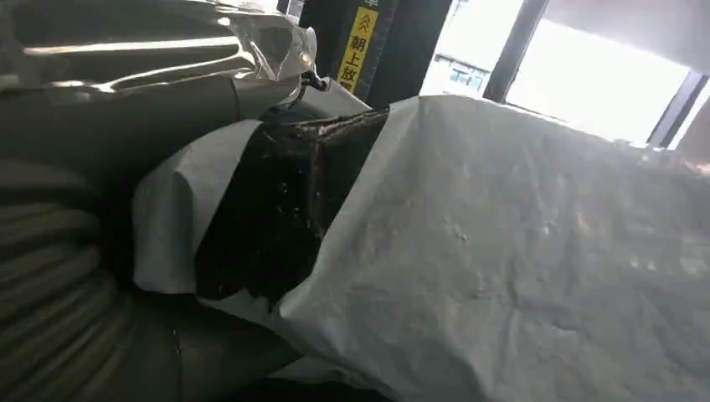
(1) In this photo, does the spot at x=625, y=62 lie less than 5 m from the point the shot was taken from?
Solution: Yes.
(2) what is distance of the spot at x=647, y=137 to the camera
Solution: 2.20 m.
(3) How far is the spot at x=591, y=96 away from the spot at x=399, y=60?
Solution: 2.40 m.
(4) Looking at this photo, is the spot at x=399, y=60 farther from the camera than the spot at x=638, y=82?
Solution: No.
